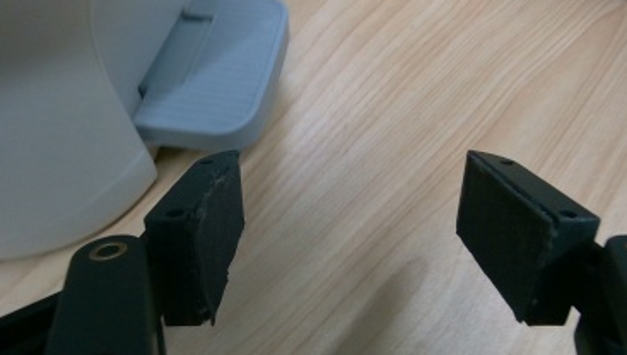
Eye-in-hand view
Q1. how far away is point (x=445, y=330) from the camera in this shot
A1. around 0.118 meters

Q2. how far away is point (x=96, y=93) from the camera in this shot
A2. around 0.093 meters

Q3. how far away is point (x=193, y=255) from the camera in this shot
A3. around 0.073 meters

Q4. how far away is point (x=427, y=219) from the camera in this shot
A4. around 0.137 meters

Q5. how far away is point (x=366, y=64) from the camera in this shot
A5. around 0.175 meters

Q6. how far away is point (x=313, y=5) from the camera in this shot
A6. around 0.193 meters

